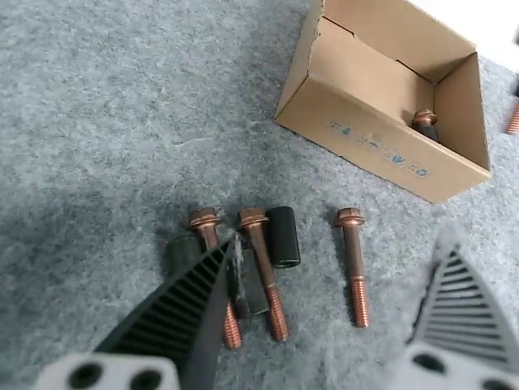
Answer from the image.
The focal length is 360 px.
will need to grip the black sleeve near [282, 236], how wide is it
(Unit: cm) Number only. 1.8
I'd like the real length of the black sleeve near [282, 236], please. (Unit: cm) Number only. 3.6
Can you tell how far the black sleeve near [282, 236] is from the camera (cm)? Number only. 20.7
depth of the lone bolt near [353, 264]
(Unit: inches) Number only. 8.9
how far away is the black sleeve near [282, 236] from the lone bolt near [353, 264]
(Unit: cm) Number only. 5.3
